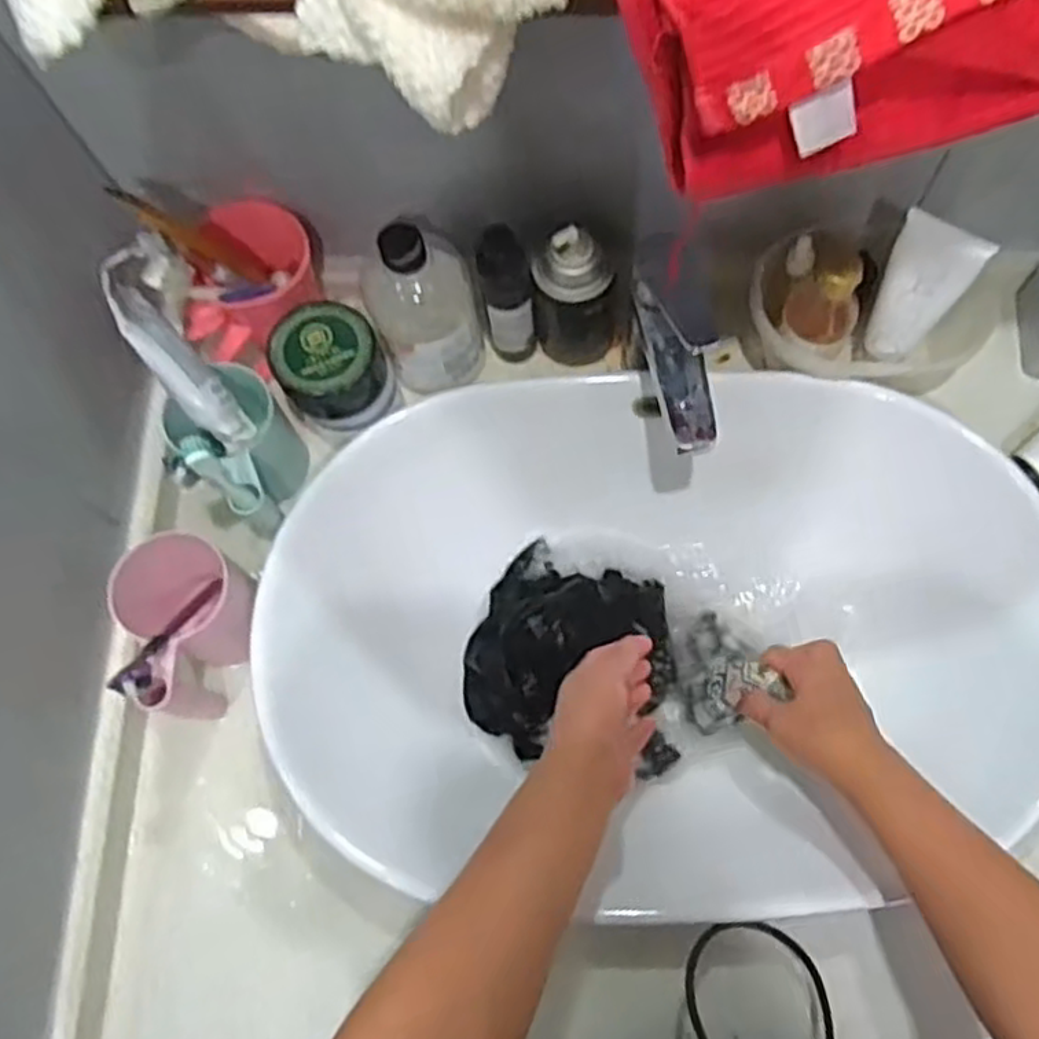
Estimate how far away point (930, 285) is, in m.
0.626
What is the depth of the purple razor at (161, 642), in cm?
57.1
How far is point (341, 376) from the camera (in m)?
0.619
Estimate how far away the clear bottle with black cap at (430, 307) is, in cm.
65.4
